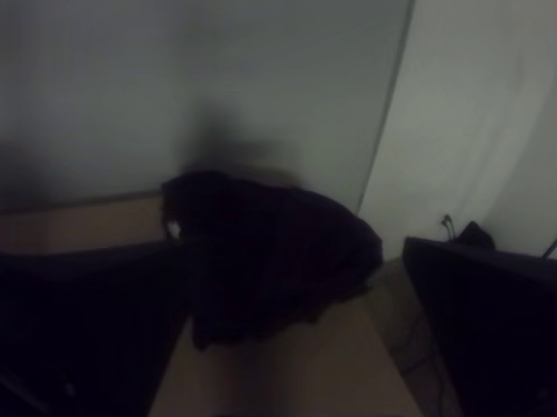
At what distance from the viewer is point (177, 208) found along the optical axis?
45.8cm

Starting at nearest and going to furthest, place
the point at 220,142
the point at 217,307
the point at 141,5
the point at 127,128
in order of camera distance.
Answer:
the point at 217,307, the point at 141,5, the point at 127,128, the point at 220,142

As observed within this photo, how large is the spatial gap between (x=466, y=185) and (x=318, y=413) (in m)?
1.251

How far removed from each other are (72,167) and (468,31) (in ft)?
3.898

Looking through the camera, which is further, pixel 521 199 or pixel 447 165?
pixel 521 199

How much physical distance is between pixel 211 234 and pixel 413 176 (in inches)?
34.62

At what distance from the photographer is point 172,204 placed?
0.466m

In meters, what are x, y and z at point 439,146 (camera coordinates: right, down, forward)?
(0.583, -0.213, 0.997)

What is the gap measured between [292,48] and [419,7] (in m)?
0.361

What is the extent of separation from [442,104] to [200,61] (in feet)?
2.467

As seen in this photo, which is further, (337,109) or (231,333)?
(337,109)

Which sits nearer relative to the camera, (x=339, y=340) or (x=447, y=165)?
(x=339, y=340)

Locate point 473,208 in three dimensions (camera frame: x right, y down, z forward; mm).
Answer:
(1037, 27, 1422)

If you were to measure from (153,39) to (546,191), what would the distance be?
1.679 metres

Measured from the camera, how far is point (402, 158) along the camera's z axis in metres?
0.982

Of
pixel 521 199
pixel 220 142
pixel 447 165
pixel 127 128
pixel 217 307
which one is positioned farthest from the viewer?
pixel 521 199

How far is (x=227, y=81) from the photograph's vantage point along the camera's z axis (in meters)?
0.649

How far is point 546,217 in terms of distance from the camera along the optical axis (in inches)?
42.97

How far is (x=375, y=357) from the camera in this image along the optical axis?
0.440m

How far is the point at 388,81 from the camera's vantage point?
75.5 centimetres

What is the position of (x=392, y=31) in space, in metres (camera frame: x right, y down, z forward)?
(0.284, -0.445, 0.648)

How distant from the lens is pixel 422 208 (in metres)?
1.241

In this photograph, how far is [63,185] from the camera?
0.704 m
